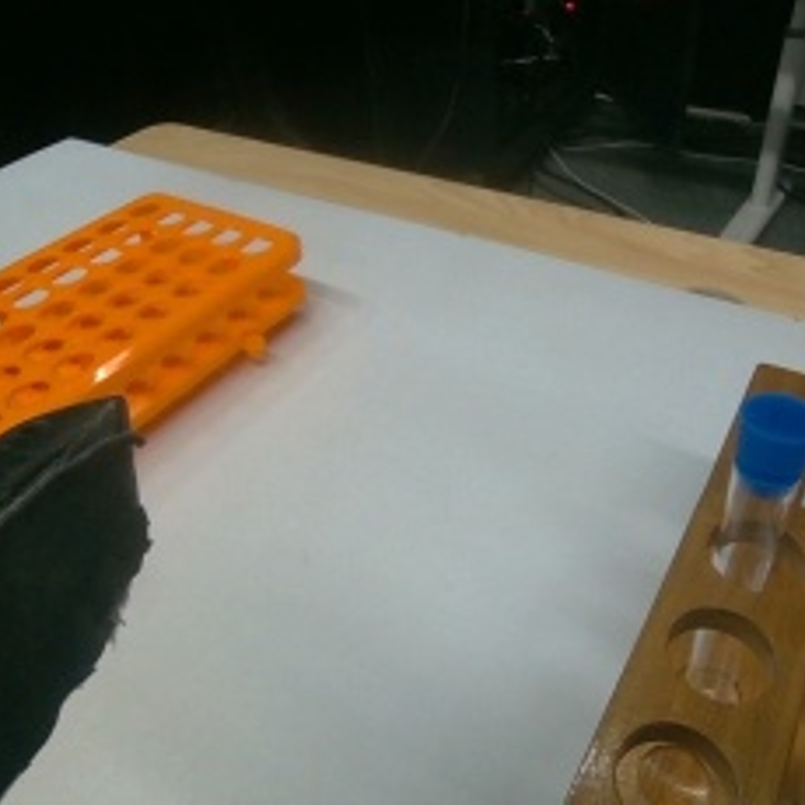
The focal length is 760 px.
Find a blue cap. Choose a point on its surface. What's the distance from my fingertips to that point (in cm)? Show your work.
Where the fingertips would meet: at (489, 428), depth ≈ 11.2 cm
Blue cap: at (778, 414), depth ≈ 16.1 cm
Ahead = object depth − fingertip depth = 16.1 − 11.2 = 4.9 cm
Right of the fingertips ≈ 6.5 cm
Down from the fingertips ≈ 0.0 cm
Distance = √(ahead² + right² + down²) = √(4.9² + 6.5² + 0.0²) = 8.1 cm
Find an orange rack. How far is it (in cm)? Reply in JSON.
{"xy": [117, 316], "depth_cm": 35.0}
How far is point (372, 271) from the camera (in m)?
0.455
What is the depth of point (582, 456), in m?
0.326
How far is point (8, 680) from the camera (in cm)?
6.1
